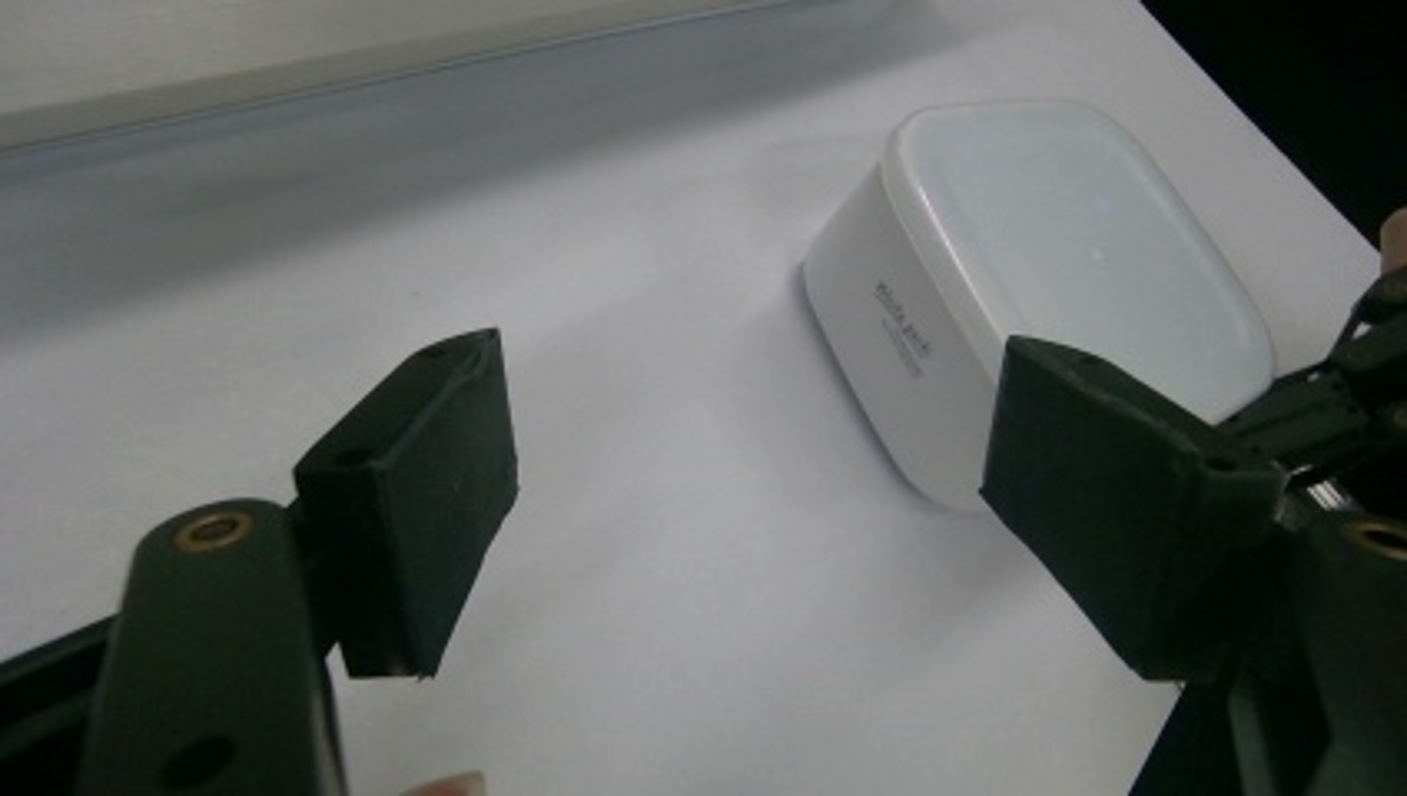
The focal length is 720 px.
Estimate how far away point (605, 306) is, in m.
0.209
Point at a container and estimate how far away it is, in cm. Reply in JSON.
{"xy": [1033, 280], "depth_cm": 19.1}
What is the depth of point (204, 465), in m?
0.149
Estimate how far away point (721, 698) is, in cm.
17.3
